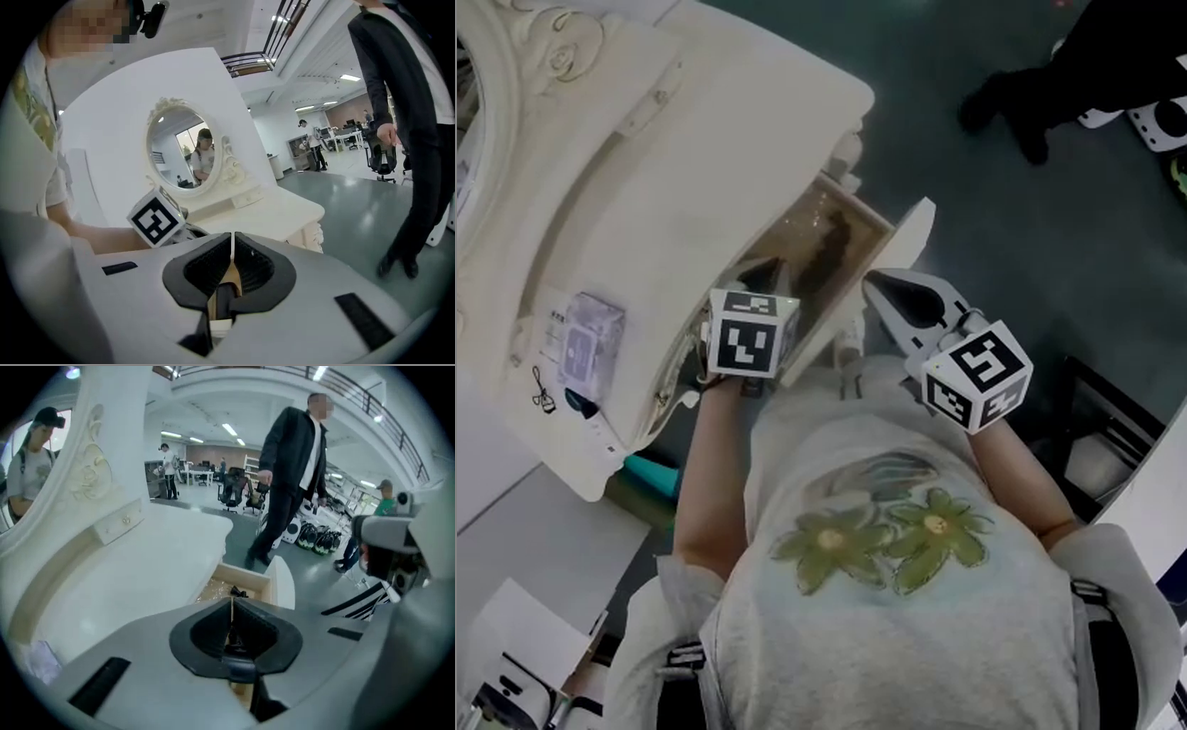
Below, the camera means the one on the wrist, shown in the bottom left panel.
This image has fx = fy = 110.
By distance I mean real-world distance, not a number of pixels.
The distance separating the point at 246,537 and the point at 215,460 is roughly 4.50 m.
The camera sees the point at 166,475 at a depth of 2.69 m.
Seen from the camera, the point at 249,500 lies at a depth of 2.69 m.
In camera coordinates, the point at 249,522 has a depth of 2.36 m.
Depth-wise, of the point at 246,537 and the point at 324,609, the nearer is the point at 324,609.
